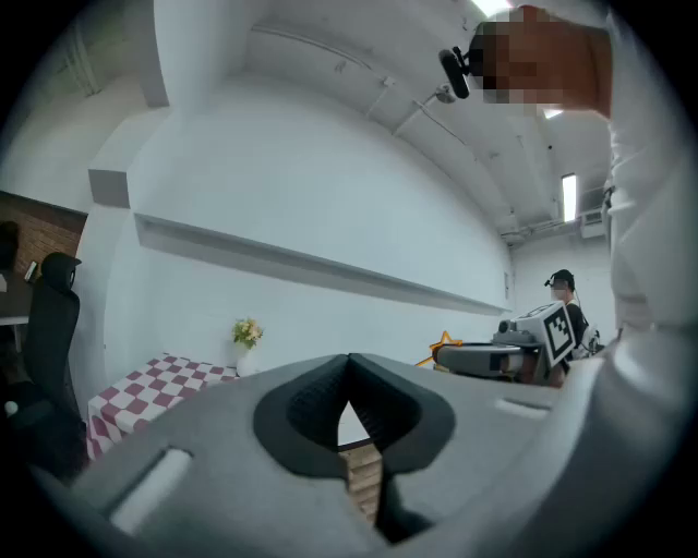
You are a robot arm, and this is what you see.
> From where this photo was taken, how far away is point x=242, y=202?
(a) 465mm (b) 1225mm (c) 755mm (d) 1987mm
c
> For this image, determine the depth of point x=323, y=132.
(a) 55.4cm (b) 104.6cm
b
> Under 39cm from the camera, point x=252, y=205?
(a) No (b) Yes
a
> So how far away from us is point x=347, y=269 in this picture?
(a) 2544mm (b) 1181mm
b
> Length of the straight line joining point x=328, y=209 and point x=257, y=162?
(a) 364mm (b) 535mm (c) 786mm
b
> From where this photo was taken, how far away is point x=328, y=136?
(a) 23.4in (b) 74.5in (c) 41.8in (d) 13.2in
c
